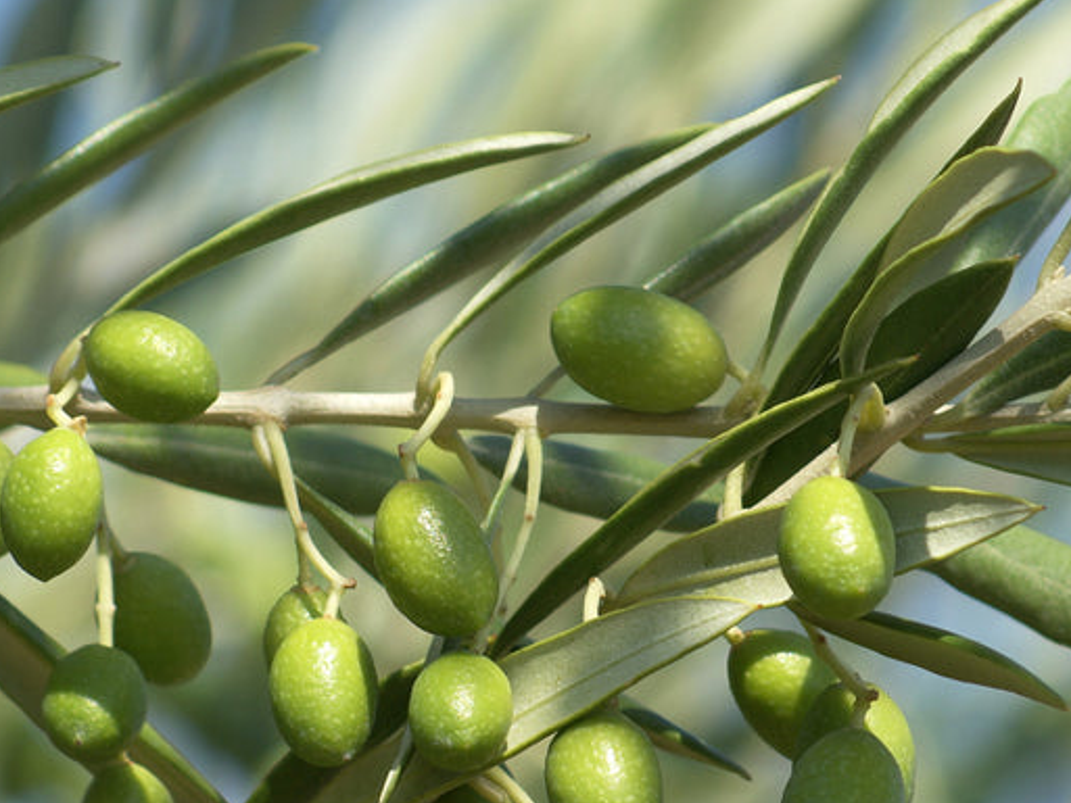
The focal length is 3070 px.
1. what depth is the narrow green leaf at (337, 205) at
32.2 centimeters.
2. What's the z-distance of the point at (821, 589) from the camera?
27.5 centimeters.
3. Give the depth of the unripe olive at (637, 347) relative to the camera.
30.7 centimeters.
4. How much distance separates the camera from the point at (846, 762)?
28.6 centimeters.
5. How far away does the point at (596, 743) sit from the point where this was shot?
28.7 centimeters.
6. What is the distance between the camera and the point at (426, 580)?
28.9 centimeters.
